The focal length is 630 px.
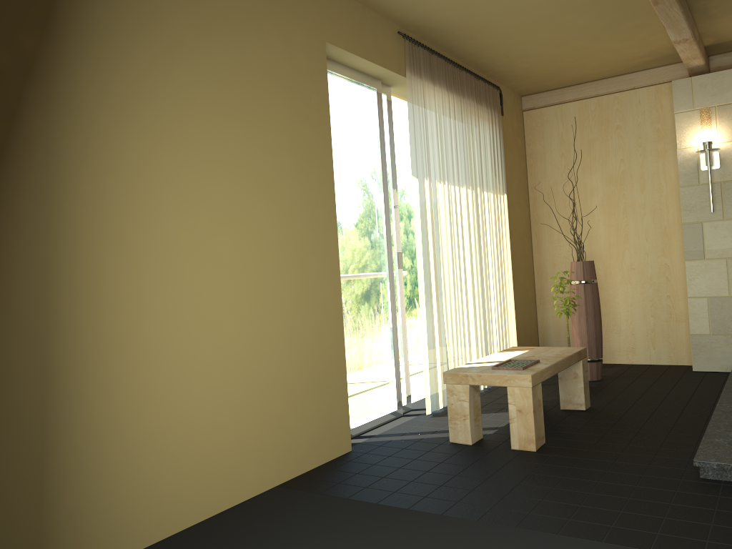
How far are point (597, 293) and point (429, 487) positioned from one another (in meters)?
2.94

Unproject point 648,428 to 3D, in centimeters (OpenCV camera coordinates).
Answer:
(161, 93, 361)

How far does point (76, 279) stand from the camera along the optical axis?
88.3 inches

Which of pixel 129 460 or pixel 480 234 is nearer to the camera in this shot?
pixel 129 460

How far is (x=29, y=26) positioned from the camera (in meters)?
2.16

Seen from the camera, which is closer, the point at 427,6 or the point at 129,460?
the point at 129,460

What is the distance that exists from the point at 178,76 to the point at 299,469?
1.94m

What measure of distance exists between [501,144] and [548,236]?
1.12 m

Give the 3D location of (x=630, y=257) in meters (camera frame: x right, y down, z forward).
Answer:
(2.43, -0.07, 5.81)

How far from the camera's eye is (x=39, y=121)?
216cm

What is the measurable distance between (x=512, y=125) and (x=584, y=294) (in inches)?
73.1

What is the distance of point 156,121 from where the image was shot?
2.58m

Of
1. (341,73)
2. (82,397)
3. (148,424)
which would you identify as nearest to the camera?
(82,397)

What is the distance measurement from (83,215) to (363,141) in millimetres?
2229

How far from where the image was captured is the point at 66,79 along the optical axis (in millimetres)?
2257

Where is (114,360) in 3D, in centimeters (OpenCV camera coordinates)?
(-93, 35, 235)

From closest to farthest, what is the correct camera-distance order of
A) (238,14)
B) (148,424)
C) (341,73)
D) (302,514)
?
(148,424)
(302,514)
(238,14)
(341,73)

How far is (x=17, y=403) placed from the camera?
6.71ft

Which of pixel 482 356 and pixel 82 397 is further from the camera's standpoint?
pixel 482 356

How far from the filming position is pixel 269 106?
316 centimetres

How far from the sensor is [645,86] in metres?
5.73

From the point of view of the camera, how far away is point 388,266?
4321mm

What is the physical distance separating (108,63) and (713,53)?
5.02 meters
